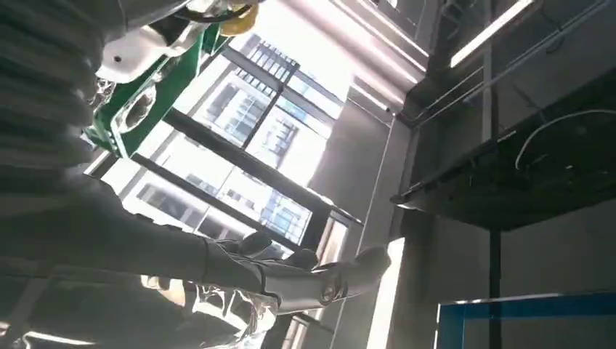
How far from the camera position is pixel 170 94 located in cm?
101.4
